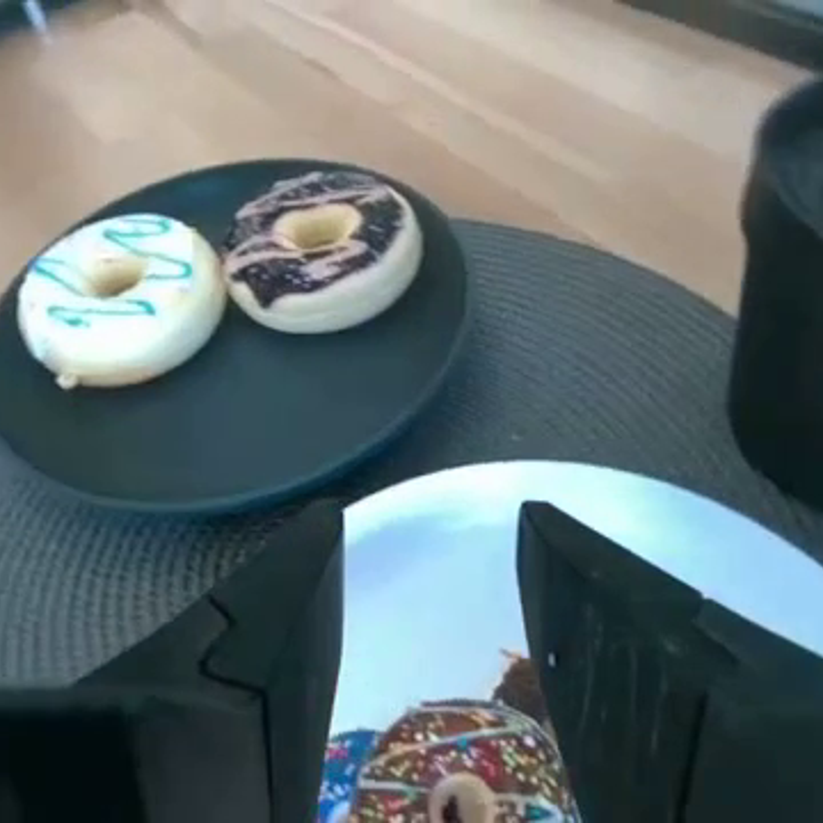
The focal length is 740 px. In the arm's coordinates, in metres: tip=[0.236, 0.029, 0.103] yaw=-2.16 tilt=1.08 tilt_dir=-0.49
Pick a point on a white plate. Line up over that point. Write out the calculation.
White plate: pixel (737, 561)
Going straight down, the gripper lands at: (478, 709)
Error right in the picture: about 0.076 m
Error up in the picture: about 0.048 m
Picture right, in the arm's axes = (cos(yaw), sin(yaw)) = (cos(-2.16), sin(-2.16)) = (-0.556, -0.831)
Picture up, in the arm's axes = (-sin(yaw), cos(yaw)) = (0.831, -0.556)
Move = error right * picture right + error up * picture up = 0.076 * (-0.556, -0.831) + 0.048 * (0.831, -0.556) = (-0.002, -0.090) m
New position = tip + move = (0.236, 0.029) + (-0.002, -0.090) = (0.234, -0.061) m
Distance to move = sqrt((-0.002)^2 + (-0.090)^2) = 0.090 m
Already lined up (within 0.02 m)? 0.090 >= 0.02, so no
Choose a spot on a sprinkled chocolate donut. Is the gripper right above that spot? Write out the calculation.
Sprinkled chocolate donut: pixel (444, 766)
Going straight down, the gripper lands at: (478, 709)
Error right in the picture: about -0.009 m
Error up in the picture: about -0.012 m
Picture right, in the arm's axes = (cos(yaw), sin(yaw)) = (cos(-2.16), sin(-2.16)) = (-0.556, -0.831)
Picture up, in the arm's axes = (-sin(yaw), cos(yaw)) = (0.831, -0.556)
Move = error right * picture right + error up * picture up = -0.009 * (-0.556, -0.831) + (-0.012) * (0.831, -0.556) = (-0.005, 0.014) m
New position = tip + move = (0.236, 0.029) + (-0.005, 0.014) = (0.231, 0.043) m
Distance to move = sqrt((-0.005)^2 + 0.014^2) = 0.015 m
Lined up (within 0.02 m)? 0.015 < 0.02, so yes
